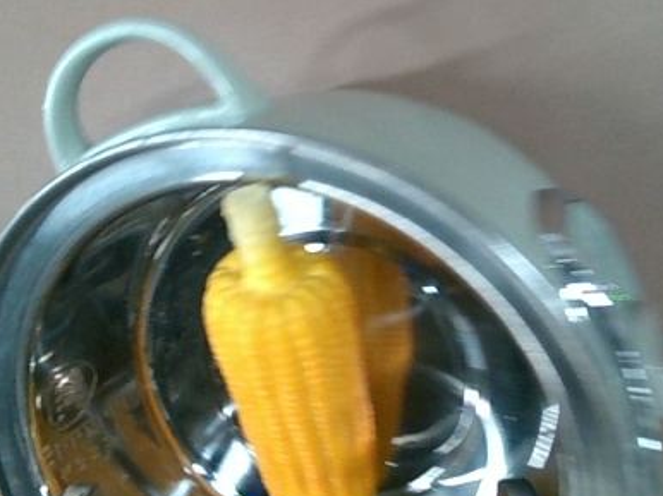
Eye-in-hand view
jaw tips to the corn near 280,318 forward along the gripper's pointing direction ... 6 centimeters
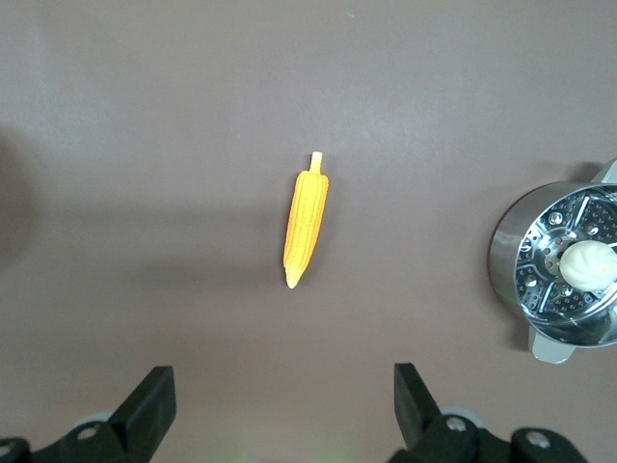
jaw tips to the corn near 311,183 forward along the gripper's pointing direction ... 38 centimeters
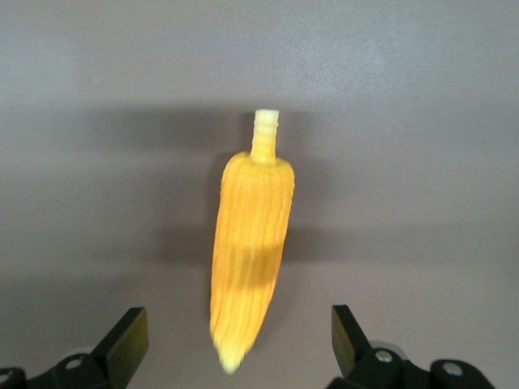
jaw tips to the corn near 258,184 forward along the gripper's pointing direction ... 4 centimeters
